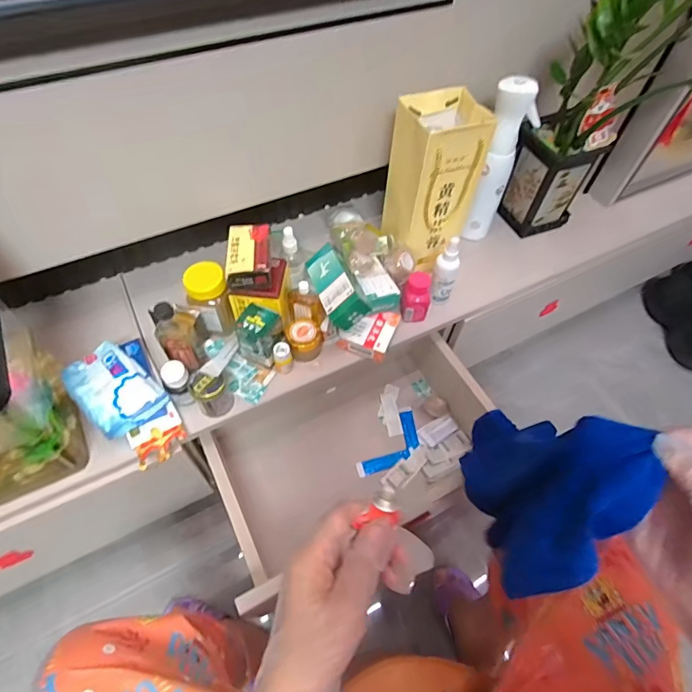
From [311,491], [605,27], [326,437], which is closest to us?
[605,27]

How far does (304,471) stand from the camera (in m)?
0.838

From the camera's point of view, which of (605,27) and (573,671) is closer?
(573,671)

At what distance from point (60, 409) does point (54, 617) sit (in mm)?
468

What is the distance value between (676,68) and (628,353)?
0.695 metres

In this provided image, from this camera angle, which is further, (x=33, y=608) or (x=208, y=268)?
(x=33, y=608)

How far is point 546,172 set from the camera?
761 mm

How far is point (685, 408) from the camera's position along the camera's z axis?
109.8 cm

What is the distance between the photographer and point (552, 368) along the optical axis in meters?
1.259

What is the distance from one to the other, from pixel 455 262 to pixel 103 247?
1.923ft

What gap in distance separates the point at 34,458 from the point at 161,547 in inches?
15.47

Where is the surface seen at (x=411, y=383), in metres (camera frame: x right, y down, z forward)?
(0.134, 0.078, 0.902)

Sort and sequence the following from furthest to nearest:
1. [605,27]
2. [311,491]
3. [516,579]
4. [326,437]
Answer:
[326,437] > [311,491] > [605,27] > [516,579]

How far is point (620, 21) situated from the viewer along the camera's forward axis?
56.2cm

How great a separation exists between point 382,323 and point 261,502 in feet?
1.268

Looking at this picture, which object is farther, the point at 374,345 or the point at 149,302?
the point at 149,302

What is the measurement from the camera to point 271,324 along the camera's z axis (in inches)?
25.04

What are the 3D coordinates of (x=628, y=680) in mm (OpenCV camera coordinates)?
(254, 301, 395)

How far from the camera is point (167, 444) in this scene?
61.1 cm

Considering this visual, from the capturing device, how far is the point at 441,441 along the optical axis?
2.698 ft

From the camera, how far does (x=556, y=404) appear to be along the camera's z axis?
1.136 meters

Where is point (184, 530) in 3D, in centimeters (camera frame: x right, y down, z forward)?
(-32.8, 37.4, 89.1)

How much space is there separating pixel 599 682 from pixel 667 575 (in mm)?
189
